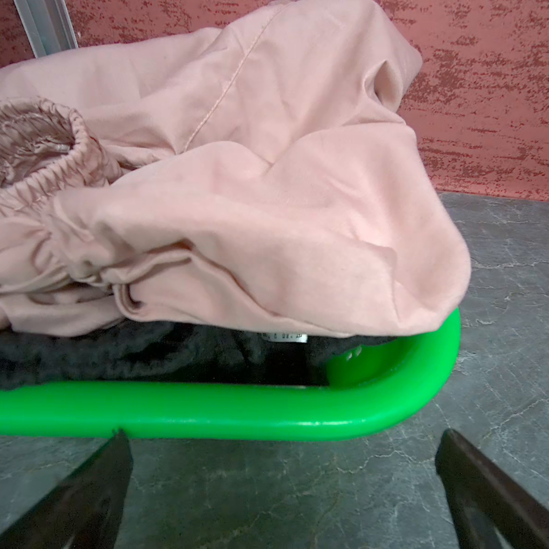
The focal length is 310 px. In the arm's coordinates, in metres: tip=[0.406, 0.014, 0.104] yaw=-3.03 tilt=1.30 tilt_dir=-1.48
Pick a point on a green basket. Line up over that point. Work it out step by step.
Green basket: at (181, 413)
Where the gripper would land: (268, 527)
Error right in the image ≈ -0.031 m
Error up in the image ≈ 0.009 m
Image right, in the arm's axes = (cos(yaw), sin(yaw)) = (cos(-3.03), sin(-3.03)) = (-0.994, -0.111)
Image up, in the arm's axes = (-sin(yaw), cos(yaw)) = (0.111, -0.994)
Move = error right × image right + error up × image up = -0.031 × (-0.994, -0.111) + 0.009 × (0.111, -0.994) = (0.032, -0.006) m
New position = tip + move = (0.406, 0.014) + (0.032, -0.006) = (0.438, 0.008) m
Distance to move = √(0.032² + (-0.006)²) = 0.033 m
Lined up already (within 0.02 m)? 0.033 ≥ 0.02, so no
